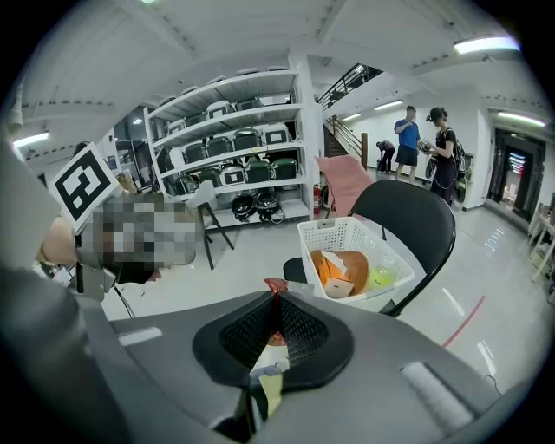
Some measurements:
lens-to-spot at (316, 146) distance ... 161 cm
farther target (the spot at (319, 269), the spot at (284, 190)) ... the spot at (284, 190)
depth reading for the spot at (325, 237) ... 55 cm
